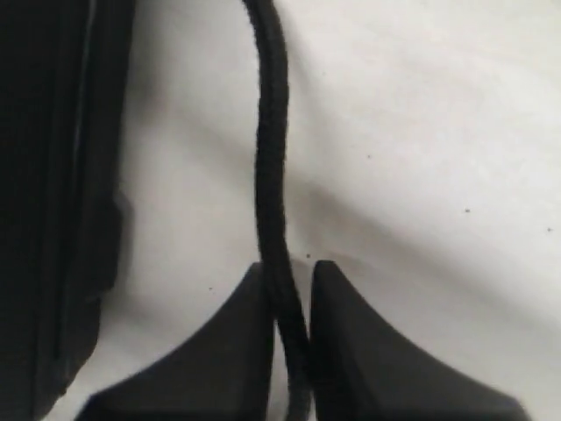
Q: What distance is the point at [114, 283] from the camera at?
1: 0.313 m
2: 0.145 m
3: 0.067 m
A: 2: 0.145 m
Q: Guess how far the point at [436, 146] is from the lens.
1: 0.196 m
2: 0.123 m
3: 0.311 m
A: 2: 0.123 m
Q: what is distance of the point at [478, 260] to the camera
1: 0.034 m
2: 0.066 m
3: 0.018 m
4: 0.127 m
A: 4: 0.127 m
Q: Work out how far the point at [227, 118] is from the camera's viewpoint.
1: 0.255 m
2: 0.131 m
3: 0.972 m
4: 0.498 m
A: 2: 0.131 m
